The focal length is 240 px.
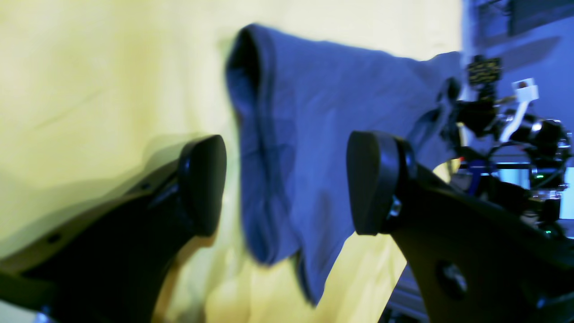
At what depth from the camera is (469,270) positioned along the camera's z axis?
0.06 m

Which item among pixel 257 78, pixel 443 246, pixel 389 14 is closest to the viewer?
pixel 443 246

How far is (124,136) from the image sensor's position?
0.290ft

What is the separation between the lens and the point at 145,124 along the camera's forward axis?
0.09 meters

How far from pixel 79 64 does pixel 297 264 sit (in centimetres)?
14.6

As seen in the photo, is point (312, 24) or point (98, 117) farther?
point (312, 24)

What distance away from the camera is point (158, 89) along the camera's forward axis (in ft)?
0.31

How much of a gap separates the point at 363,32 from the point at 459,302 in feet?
0.75

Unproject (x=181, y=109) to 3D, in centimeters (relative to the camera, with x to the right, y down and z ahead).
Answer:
(-4.6, -2.3, 10.3)

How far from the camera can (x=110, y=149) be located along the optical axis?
0.282ft

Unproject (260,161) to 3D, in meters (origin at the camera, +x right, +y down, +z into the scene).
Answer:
(-0.017, -0.001, 0.130)

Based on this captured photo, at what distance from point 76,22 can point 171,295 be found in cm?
10.7

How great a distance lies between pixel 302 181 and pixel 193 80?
0.08m

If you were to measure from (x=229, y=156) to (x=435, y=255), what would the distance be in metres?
0.09

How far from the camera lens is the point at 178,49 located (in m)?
0.10

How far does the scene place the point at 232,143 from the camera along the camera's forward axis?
0.401 feet

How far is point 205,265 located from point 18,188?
0.07m

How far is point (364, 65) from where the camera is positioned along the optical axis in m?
0.21

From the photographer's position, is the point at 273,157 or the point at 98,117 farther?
the point at 273,157

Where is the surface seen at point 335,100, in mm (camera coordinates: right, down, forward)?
(33, -49, 186)

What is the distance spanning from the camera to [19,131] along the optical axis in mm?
71

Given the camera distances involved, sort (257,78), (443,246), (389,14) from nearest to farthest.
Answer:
(443,246)
(257,78)
(389,14)

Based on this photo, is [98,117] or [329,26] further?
[329,26]
